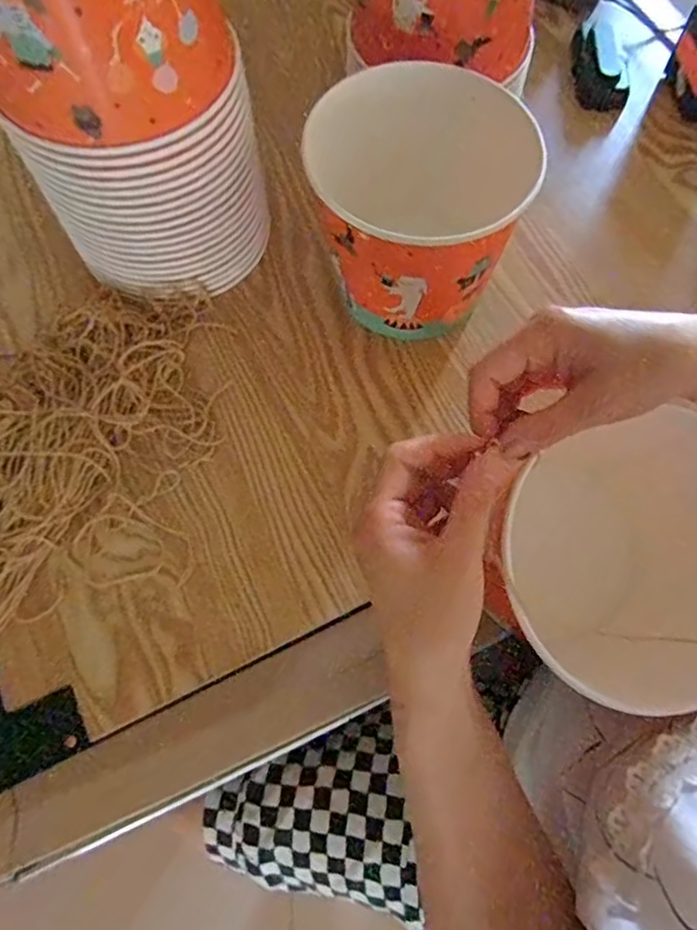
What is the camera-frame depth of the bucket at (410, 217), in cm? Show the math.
Opposite edges: (420, 61), (420, 339)
Real size across the line of sight: about 21.5 cm
Size in pixels = 339 - 61 = 278 px
Focal length: about 600 px
Depth = focal length * real size / size in pixels = 600 * 21.5 / 278 = 46.4 cm
